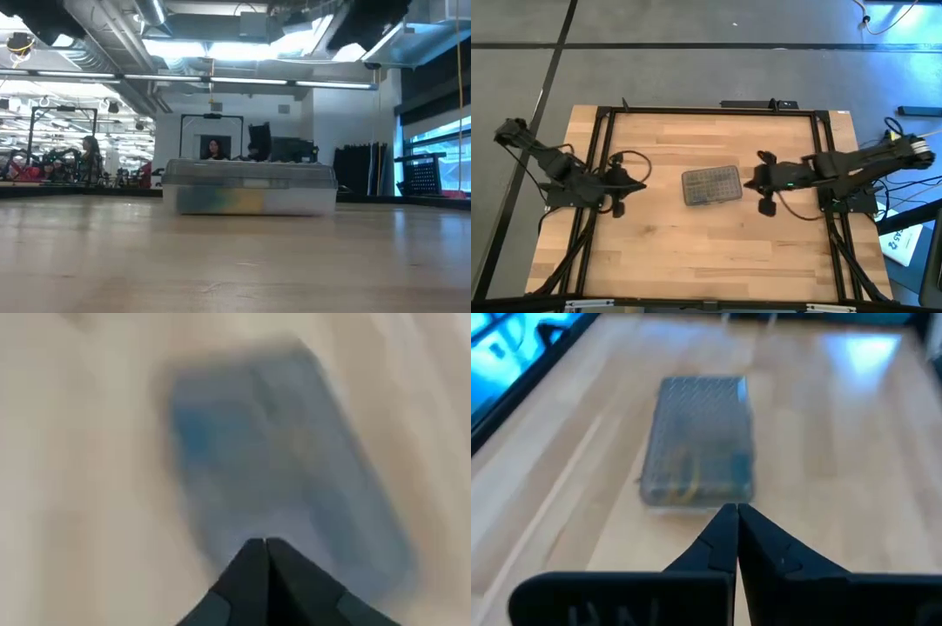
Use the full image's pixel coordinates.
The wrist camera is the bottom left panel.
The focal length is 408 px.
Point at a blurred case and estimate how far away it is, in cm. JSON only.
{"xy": [281, 457], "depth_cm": 33.9}
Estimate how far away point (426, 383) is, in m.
0.386
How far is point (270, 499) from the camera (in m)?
0.323
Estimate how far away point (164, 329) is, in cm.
39.2
